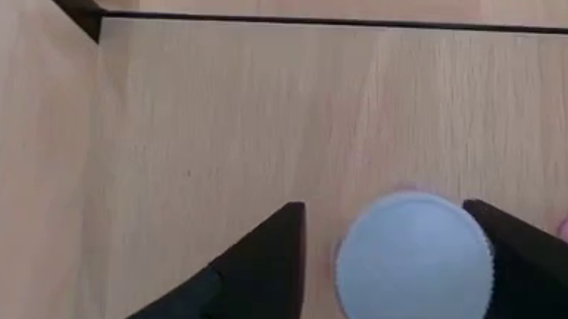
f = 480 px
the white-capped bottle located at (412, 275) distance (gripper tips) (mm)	31
